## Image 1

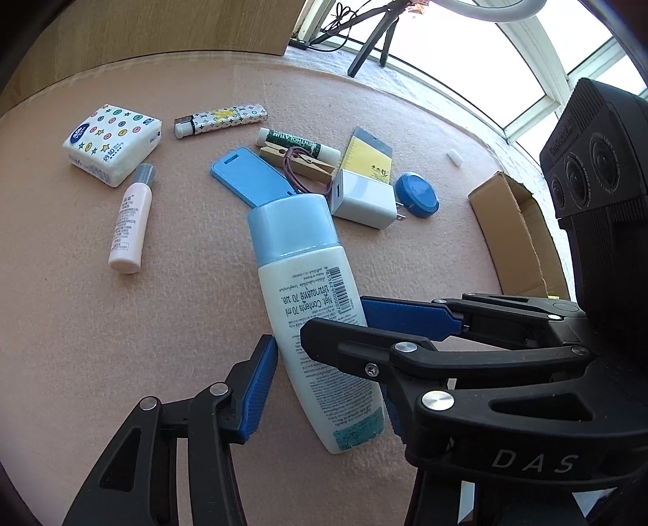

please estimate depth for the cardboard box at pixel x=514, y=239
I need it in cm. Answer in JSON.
{"answer_cm": 23.0}
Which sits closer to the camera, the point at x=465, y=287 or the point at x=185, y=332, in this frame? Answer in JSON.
{"answer": "point at x=185, y=332"}
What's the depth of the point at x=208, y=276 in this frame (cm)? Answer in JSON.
{"answer_cm": 13.2}
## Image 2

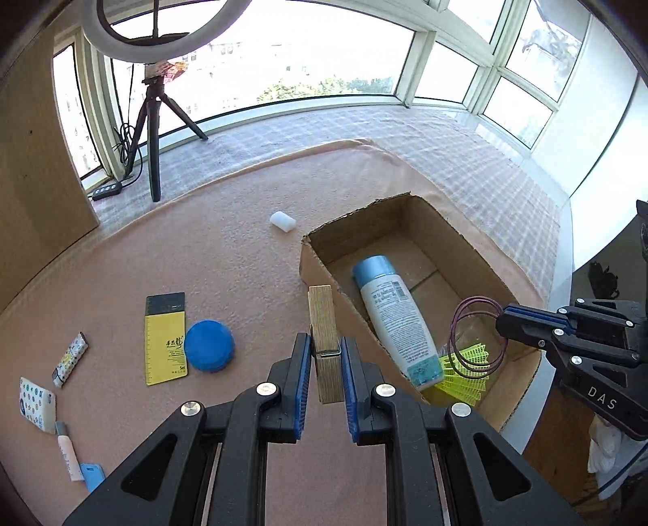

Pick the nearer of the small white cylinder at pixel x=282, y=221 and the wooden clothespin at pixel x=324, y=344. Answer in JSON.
{"answer": "wooden clothespin"}
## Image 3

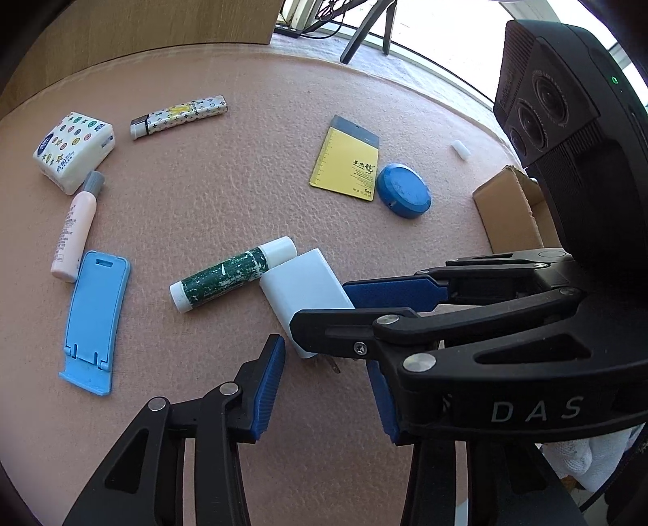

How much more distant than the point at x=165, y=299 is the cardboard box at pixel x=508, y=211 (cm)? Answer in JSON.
{"answer_cm": 8.8}
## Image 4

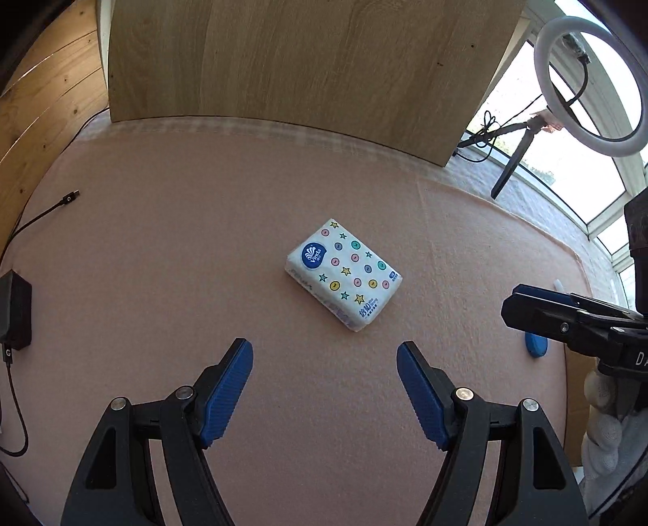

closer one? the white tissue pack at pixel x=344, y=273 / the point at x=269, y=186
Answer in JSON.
{"answer": "white tissue pack at pixel x=344, y=273"}
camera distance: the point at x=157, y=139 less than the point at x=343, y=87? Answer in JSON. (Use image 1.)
{"answer": true}
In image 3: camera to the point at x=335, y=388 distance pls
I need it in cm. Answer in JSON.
{"answer_cm": 13.1}
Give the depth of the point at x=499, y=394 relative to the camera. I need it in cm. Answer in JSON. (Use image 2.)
{"answer_cm": 20.3}
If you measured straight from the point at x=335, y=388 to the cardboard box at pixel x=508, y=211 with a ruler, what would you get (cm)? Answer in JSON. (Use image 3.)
{"answer_cm": 23.5}
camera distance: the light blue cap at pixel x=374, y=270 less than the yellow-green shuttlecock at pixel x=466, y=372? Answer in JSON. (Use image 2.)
{"answer": false}
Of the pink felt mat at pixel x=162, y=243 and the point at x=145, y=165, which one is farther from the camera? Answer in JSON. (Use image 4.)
{"answer": "point at x=145, y=165"}
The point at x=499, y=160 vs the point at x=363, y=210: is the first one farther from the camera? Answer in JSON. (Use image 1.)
{"answer": true}
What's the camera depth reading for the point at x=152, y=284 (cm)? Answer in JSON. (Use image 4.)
{"answer_cm": 16.1}
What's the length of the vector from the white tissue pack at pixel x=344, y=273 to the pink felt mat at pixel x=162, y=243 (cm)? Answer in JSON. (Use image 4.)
{"answer_cm": 15.3}
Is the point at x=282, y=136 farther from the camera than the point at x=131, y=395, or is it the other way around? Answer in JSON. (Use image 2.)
{"answer": "point at x=282, y=136"}
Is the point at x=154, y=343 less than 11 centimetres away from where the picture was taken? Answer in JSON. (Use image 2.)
{"answer": false}
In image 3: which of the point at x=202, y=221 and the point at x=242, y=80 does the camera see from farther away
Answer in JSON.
{"answer": "point at x=242, y=80"}
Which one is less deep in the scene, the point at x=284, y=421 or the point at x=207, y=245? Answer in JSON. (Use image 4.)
{"answer": "point at x=284, y=421"}
